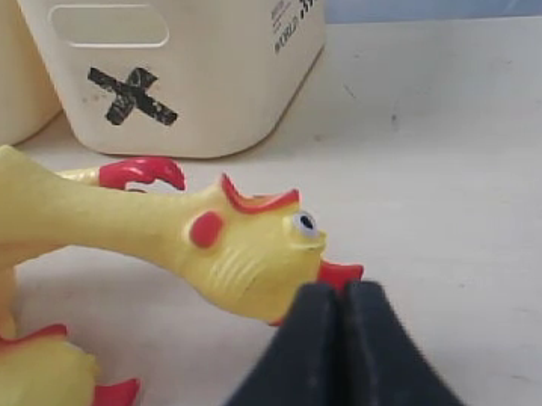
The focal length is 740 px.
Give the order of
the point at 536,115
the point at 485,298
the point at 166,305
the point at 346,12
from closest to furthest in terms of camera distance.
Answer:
the point at 485,298 < the point at 166,305 < the point at 536,115 < the point at 346,12

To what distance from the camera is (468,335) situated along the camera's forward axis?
36.3cm

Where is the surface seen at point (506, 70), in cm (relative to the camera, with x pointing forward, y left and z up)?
(57.3, -18.7, 10.5)

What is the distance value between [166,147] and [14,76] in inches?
5.05

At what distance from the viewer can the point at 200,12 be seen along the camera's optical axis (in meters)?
0.46

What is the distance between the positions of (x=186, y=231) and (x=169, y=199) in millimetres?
17

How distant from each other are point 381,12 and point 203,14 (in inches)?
16.23

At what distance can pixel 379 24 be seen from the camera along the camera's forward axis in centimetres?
68.3

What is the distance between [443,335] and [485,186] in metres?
0.13

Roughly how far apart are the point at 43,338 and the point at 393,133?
0.27 m

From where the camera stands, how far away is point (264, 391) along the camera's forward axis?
0.09 metres

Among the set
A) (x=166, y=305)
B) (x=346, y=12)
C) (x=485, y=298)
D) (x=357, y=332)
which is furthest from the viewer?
(x=346, y=12)

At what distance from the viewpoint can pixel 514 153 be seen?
0.48 meters

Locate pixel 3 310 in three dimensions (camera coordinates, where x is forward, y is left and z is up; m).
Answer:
(0.412, 0.138, -0.055)

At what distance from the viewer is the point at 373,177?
484 millimetres

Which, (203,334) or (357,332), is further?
(203,334)

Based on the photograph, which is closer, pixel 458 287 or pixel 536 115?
pixel 458 287

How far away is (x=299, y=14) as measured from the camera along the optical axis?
574 millimetres

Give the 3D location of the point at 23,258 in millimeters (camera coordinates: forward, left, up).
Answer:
(341, 107, -23)

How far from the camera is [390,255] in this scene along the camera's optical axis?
0.42m

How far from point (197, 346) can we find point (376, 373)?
0.31 m

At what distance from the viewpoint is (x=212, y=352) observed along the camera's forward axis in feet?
1.26
